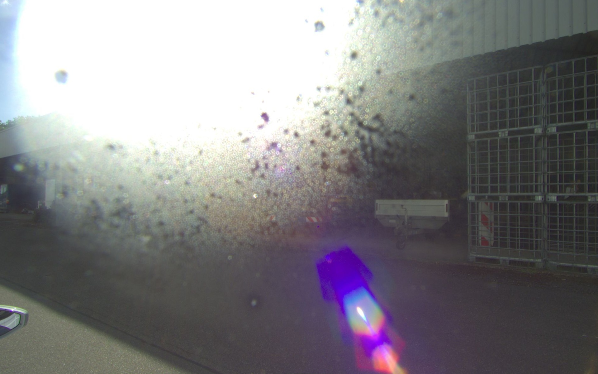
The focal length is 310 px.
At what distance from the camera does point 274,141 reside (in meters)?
20.1

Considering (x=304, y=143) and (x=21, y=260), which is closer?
(x=21, y=260)

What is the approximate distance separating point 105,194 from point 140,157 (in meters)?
11.9

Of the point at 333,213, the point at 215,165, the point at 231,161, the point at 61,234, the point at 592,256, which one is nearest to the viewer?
the point at 592,256

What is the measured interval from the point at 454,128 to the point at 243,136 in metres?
12.1

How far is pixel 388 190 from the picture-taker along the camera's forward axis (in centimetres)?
1707

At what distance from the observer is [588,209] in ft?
18.8

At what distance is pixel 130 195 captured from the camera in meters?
14.9

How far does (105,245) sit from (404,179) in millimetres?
17398

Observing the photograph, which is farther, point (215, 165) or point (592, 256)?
point (215, 165)

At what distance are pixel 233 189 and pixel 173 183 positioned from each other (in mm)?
13025

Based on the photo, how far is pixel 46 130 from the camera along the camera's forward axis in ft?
55.4

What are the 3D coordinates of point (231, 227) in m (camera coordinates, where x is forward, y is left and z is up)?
(10.89, 2.41, -1.18)

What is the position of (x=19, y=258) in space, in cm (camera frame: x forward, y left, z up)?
(709, 650, -148)

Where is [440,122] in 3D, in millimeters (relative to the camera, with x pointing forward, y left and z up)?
(14820, -6828, 3297)

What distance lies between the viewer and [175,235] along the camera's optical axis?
381 inches

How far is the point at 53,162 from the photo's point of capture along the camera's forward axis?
3387 cm

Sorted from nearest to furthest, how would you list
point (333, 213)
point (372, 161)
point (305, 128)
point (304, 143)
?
point (333, 213)
point (305, 128)
point (304, 143)
point (372, 161)

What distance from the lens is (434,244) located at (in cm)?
814

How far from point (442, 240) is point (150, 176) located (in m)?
18.8

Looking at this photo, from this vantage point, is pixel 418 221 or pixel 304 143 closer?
pixel 418 221

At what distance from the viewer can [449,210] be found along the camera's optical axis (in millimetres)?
7518

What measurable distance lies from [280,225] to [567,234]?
255 inches
